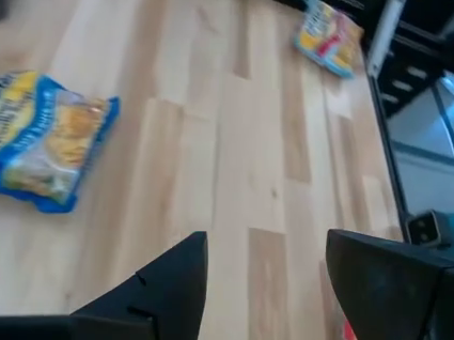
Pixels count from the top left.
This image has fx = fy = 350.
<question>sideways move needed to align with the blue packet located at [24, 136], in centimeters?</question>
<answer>left by 20 cm</answer>
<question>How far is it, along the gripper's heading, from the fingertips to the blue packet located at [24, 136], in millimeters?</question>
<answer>203 mm</answer>
